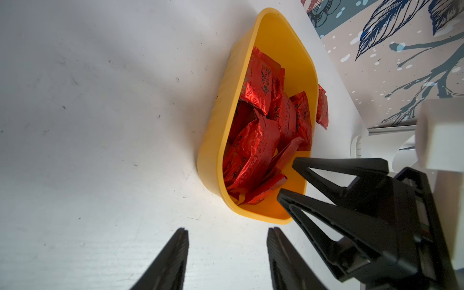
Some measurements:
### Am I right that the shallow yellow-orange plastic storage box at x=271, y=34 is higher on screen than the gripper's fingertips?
Yes.

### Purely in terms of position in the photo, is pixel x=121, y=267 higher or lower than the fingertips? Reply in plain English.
Pixel x=121, y=267 is lower in the photo.

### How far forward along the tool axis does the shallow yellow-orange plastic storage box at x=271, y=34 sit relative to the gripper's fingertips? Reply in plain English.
Depth-wise, along the approach, the shallow yellow-orange plastic storage box lies in front of the fingers by 20 cm.

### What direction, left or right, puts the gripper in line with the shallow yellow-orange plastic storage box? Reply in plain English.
In the photo, the shallow yellow-orange plastic storage box is found to the right of the gripper.

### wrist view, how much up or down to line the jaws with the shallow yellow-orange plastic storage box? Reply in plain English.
From the hand camera's perspective, the shallow yellow-orange plastic storage box is offset from the gripper centerline by 11 cm up.

